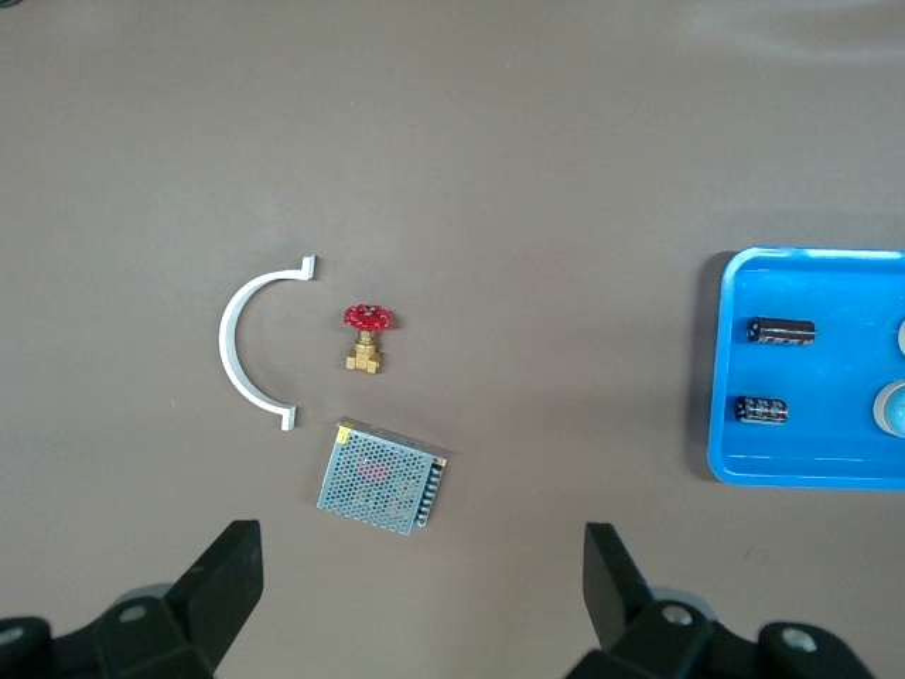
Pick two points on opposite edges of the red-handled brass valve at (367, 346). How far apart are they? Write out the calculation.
True size ≈ 7.4 cm
Edges: (367, 306), (367, 372)
Size in the image = 372 − 306 = 66 px
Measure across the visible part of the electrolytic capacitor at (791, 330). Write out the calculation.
True size ≈ 6.9 cm
Edges: (748, 329), (815, 332)
Size in the image = √((815 − 748)² + (332 − 329)²) = 67 px
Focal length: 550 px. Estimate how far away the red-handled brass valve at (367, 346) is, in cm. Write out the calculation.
Distance from the camera = focal length × true size ÷ size in the image = 550 × 7.4 ÷ 66 = 61.7 cm
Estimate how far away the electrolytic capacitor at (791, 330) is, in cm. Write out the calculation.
Distance from the camera = focal length × true size ÷ size in the image = 550 × 6.9 ÷ 67 = 56.6 cm
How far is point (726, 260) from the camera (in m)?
0.615
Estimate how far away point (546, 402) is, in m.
0.636
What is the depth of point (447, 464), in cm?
64.6
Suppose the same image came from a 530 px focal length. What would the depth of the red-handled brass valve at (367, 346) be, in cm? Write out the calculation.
Distance from the camera = focal length × true size ÷ size in the image = 530 × 7.4 ÷ 66 = 59.4 cm
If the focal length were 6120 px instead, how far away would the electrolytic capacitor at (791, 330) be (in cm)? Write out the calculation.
Distance from the camera = focal length × true size ÷ size in the image = 6120 × 6.9 ÷ 67 = 630.3 cm
